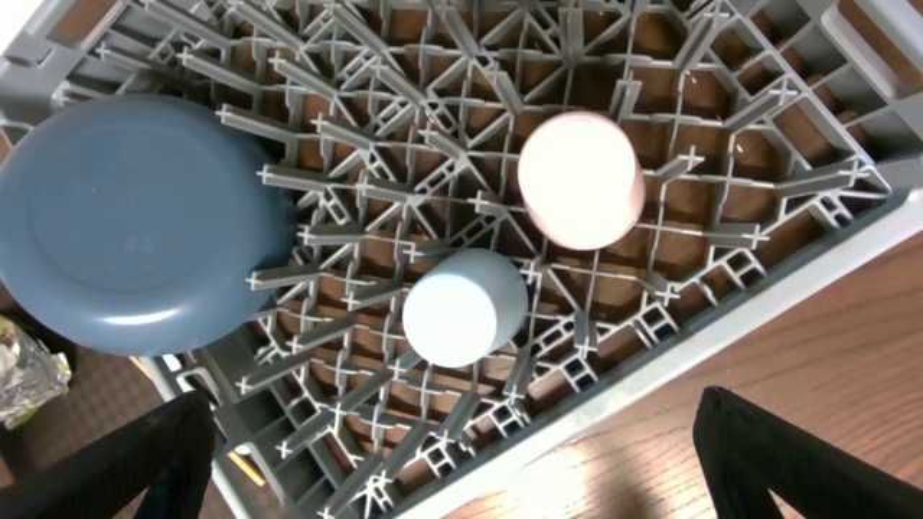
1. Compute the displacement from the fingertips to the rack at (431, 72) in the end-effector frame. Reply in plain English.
0.9 inches left, 2.0 inches up and 12.6 inches forward, relative to the hand.
